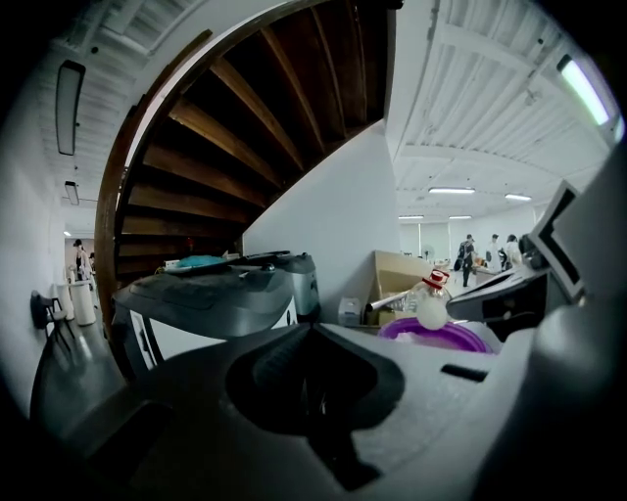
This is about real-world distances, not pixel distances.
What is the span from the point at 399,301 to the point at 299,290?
24.56 inches

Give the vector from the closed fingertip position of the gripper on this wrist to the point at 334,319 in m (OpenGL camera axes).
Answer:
(0.244, -0.662, -1.325)

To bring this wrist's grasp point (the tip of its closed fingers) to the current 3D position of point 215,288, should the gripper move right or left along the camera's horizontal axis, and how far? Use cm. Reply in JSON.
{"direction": "left", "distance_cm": 23.3}

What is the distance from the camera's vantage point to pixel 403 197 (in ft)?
11.482

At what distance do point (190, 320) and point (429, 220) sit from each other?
645.3 centimetres

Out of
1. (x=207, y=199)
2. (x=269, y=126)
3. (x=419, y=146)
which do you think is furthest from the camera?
(x=419, y=146)

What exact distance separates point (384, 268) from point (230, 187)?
55.17 inches

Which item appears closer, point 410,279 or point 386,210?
point 410,279

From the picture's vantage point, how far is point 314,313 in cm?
108.6

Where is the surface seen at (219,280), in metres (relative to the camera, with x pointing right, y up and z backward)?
(-0.243, -0.080, -0.358)

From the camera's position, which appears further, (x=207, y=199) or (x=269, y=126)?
(x=207, y=199)

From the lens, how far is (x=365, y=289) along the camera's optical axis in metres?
1.365

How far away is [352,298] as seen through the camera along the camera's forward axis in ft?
4.024

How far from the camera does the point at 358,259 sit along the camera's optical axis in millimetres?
1374

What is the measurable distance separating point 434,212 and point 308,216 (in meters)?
5.401

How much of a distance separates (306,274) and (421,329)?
826 millimetres

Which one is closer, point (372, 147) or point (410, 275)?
point (410, 275)

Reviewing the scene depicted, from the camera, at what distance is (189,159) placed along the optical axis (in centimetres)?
66.5

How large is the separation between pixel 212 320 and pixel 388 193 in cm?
156.9

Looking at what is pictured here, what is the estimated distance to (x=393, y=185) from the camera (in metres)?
1.266

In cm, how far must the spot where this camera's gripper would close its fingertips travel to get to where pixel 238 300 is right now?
26.0

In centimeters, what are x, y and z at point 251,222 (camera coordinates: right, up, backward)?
(-64.7, 30.9, -154.4)

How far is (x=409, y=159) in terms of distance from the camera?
1735 millimetres

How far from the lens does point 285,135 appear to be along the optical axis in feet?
3.086

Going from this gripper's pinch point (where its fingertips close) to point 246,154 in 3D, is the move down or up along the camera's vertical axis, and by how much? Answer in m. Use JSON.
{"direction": "up", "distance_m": 0.726}

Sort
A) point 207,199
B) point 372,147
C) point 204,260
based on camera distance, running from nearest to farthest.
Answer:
1. point 204,260
2. point 207,199
3. point 372,147

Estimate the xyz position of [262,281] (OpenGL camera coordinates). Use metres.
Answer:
(-0.130, -0.083, -0.385)
